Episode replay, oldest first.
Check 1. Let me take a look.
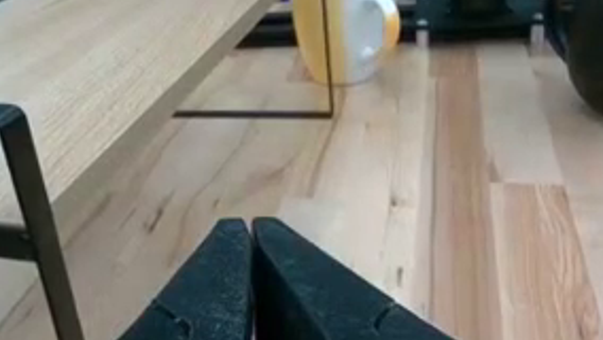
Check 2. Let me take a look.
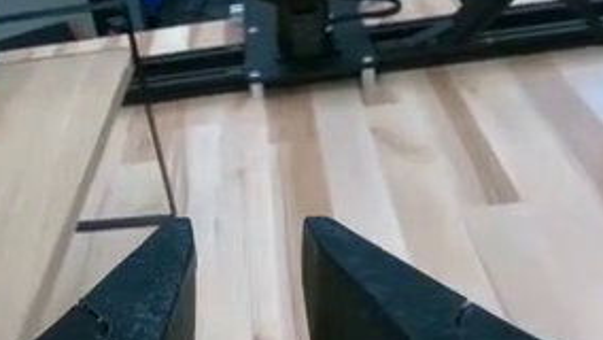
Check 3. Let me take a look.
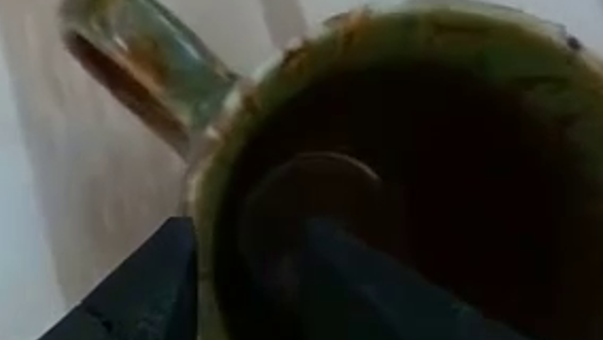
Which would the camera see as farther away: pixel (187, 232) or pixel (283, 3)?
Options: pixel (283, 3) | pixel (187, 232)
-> pixel (283, 3)
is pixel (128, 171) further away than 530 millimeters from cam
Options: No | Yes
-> No
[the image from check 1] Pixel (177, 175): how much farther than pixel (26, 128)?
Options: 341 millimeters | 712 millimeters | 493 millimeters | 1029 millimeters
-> 341 millimeters
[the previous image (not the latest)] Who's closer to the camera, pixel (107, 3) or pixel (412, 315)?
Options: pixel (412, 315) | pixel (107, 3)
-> pixel (412, 315)
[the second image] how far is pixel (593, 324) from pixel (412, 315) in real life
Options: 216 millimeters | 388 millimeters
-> 388 millimeters
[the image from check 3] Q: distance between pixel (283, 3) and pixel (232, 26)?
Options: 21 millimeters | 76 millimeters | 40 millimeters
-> 21 millimeters
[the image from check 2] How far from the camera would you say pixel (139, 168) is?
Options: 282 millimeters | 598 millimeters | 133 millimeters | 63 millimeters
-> 598 millimeters
